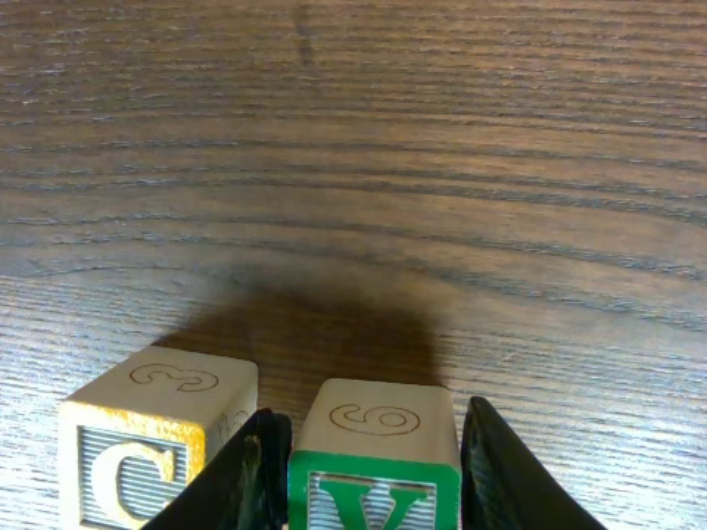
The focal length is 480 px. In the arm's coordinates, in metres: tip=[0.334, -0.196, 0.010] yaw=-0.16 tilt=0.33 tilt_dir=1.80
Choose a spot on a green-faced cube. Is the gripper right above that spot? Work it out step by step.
Green-faced cube: at (376, 454)
Where the gripper would land: (354, 435)
Error right in the image ≈ 0.005 m
Error up in the image ≈ 0.005 m, after correcting for the viewing angle (in raw pixels, the point is below the landing spot)
Image right, in the arm's axes = (cos(yaw), sin(yaw)) = (cos(-0.16), sin(-0.16)) = (0.987, -0.159)
Image up, in the arm's axes = (-sin(yaw), cos(yaw)) = (0.159, 0.987)
Move = error right · image right + error up · image up = 0.005 · (0.987, -0.159) + 0.005 · (0.159, 0.987) = (0.006, 0.004) m
Goal = tip + move = (0.334, -0.196) + (0.006, 0.004) = (0.340, -0.192) m
Length of the move = √(0.006² + 0.004²) = 0.007 m
Lined up (within 0.02 m)? 0.007 < 0.02, so yes
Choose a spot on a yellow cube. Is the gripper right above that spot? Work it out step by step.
Yellow cube: at (149, 420)
Where the gripper would land: (354, 435)
Error right in the image ≈ -0.037 m
Error up in the image ≈ 0.005 m
Image right, in the arm's axes = (cos(yaw), sin(yaw)) = (cos(-0.16), sin(-0.16)) = (0.987, -0.159)
Image up, in the arm's axes = (-sin(yaw), cos(yaw)) = (0.159, 0.987)
Move = error right · image right + error up · image up = -0.037 · (0.987, -0.159) + 0.005 · (0.159, 0.987) = (-0.036, 0.011) m
Goal = tip + move = (0.334, -0.196) + (-0.036, 0.011) = (0.298, -0.185) m
Length of the move = √((-0.036)² + 0.011²) = 0.038 m
Lined up (within 0.02 m)? 0.038 ≥ 0.02, so no
